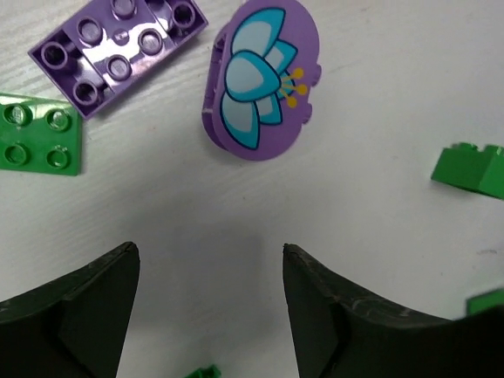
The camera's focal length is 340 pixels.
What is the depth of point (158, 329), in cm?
19.1
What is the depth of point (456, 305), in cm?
23.0
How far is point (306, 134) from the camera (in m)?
0.18
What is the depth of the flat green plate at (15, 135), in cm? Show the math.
Actual span: about 3.1 cm
Edges: (11, 169), (18, 95)
Span in pixels = sqrt((18 - 11)^2 + (169 - 95)^2) = 74 px
Depth = focal length * actual span / span in pixels = 340 * 3.1 / 74 = 14.2 cm
